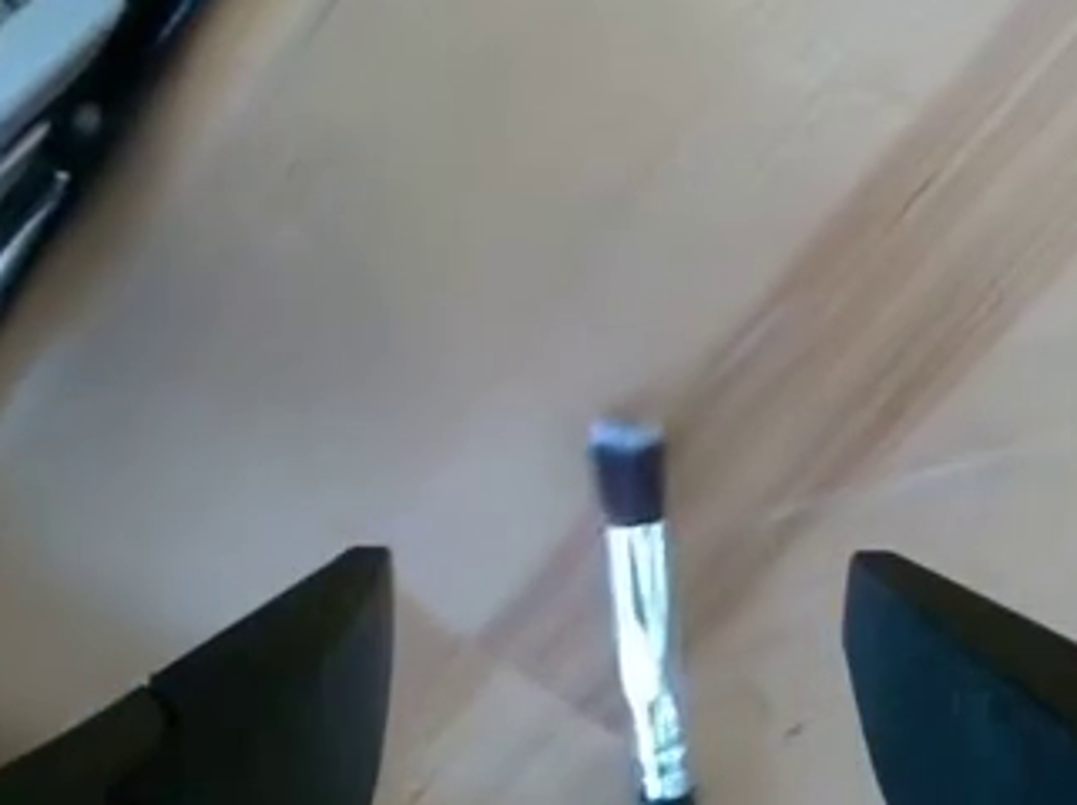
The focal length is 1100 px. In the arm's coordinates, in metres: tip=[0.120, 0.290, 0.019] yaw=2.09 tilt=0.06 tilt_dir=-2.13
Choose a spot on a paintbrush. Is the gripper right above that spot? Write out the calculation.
Paintbrush: pixel (635, 605)
Going straight down, the gripper lands at: (621, 494)
Gap right in the image ≈ 0.002 m
Gap up in the image ≈ -0.016 m
Image right, in the arm's axes = (cos(yaw), sin(yaw)) = (cos(2.09), sin(2.09)) = (-0.496, 0.868)
Image up, in the arm's axes = (-sin(yaw), cos(yaw)) = (-0.868, -0.496)
Move = gap right * image right + gap up * image up = 0.002 * (-0.496, 0.868) + (-0.016) * (-0.868, -0.496) = (0.013, 0.010) m
Goal = tip + move = (0.120, 0.290) + (0.013, 0.010) = (0.133, 0.300) m
Length of the move = sqrt(0.013^2 + 0.010^2) = 0.016 m
Lined up (within 0.02 m)? 0.016 < 0.02, so yes
